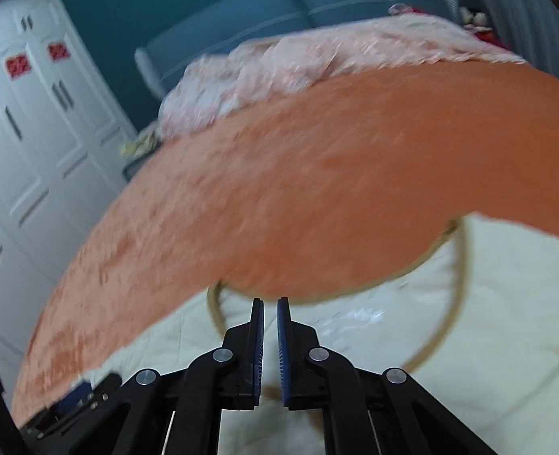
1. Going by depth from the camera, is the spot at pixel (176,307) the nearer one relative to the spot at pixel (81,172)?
yes
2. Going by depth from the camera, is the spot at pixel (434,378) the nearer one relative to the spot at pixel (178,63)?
yes
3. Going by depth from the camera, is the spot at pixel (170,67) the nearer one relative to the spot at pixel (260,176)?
no
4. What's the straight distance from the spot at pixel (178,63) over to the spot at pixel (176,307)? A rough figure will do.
Just about 141 centimeters.
